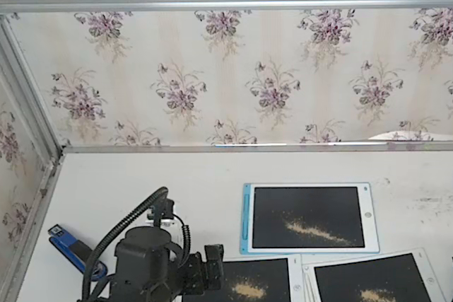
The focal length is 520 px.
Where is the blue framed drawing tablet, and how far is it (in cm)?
(278, 219), 109.8 cm
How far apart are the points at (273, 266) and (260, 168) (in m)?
0.274
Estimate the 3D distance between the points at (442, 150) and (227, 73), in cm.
54.3
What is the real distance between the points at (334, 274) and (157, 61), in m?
0.584
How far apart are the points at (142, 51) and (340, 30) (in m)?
0.417
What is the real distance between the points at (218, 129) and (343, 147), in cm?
31.1
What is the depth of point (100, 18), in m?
1.025
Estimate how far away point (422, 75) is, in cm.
115.6
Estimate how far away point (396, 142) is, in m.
1.281
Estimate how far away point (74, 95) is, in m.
1.165
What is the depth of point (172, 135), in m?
1.247
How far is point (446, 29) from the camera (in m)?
1.070
